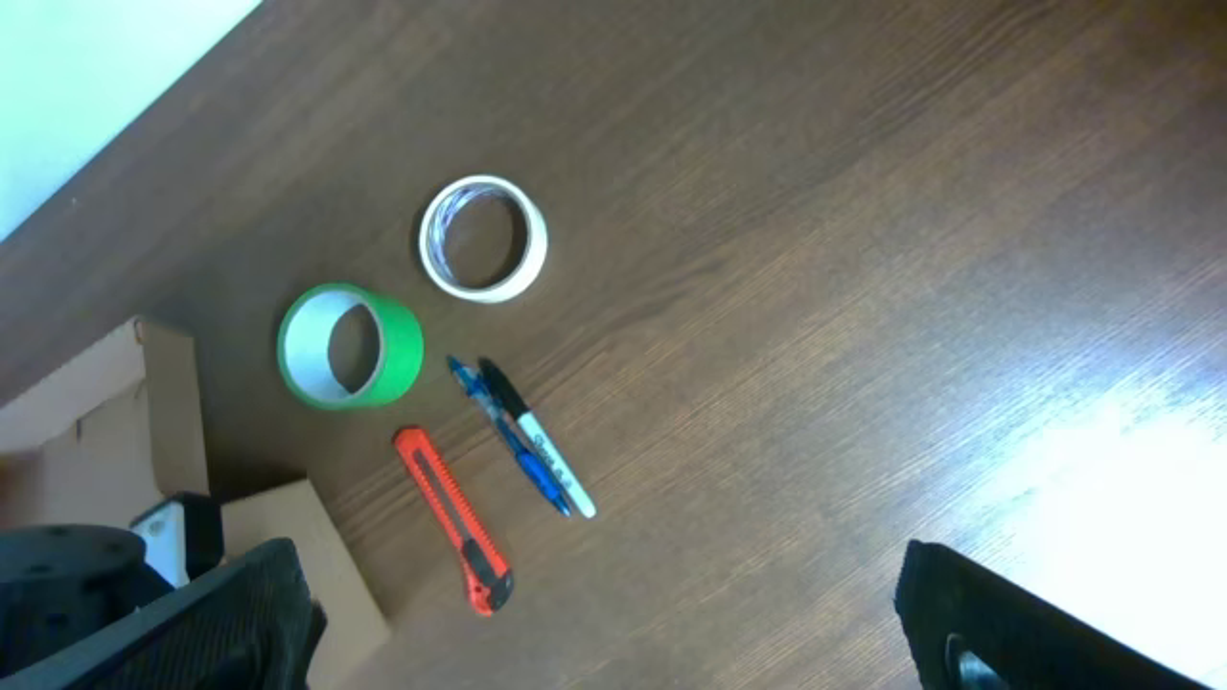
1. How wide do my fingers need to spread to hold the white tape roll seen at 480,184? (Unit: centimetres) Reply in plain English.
In reality, the white tape roll seen at 480,184 is 9.6cm wide.
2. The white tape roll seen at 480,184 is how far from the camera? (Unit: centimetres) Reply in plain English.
The range from the camera to the white tape roll seen at 480,184 is 45.9cm.
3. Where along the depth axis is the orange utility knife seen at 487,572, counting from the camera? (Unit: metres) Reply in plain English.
The orange utility knife seen at 487,572 is at a depth of 0.448m.
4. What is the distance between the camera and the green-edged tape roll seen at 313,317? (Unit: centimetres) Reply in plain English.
The range from the camera to the green-edged tape roll seen at 313,317 is 46.6cm.
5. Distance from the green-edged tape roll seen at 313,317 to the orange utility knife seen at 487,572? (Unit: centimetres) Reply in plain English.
A string stretched from the orange utility knife seen at 487,572 to the green-edged tape roll seen at 313,317 would measure 22.9cm.
